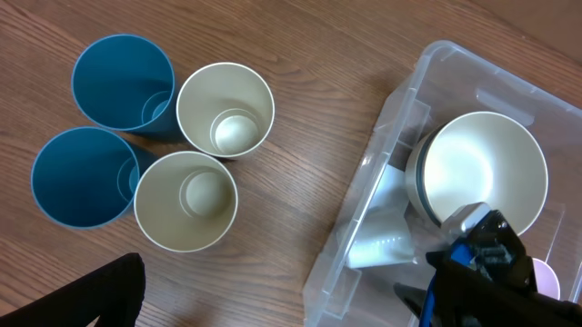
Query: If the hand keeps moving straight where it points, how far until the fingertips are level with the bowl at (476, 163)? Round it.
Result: 33 cm
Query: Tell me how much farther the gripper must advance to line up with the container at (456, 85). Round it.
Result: 33 cm
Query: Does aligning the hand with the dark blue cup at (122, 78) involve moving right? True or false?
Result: false
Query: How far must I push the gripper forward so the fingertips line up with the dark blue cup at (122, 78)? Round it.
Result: 27 cm
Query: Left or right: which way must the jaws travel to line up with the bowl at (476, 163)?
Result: right
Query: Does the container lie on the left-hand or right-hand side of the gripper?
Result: right
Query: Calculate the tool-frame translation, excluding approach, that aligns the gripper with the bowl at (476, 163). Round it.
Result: right 28 cm, down 12 cm
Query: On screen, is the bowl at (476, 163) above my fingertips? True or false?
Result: true
